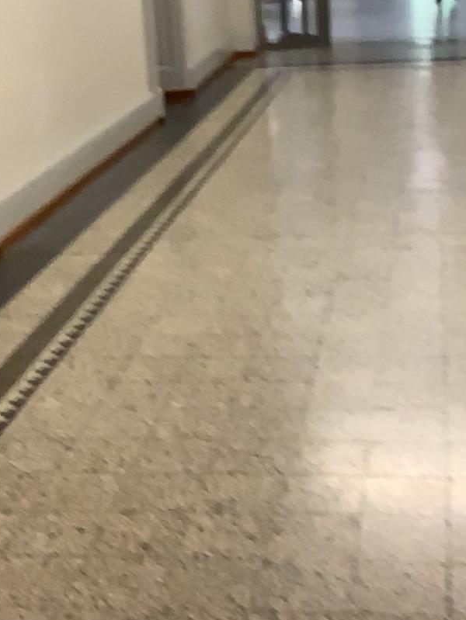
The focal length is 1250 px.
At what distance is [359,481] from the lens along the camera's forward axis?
312 centimetres

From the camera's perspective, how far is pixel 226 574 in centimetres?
275

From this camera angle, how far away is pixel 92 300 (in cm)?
460

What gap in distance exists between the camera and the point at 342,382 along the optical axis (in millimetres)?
3719

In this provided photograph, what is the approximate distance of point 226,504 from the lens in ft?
10.0
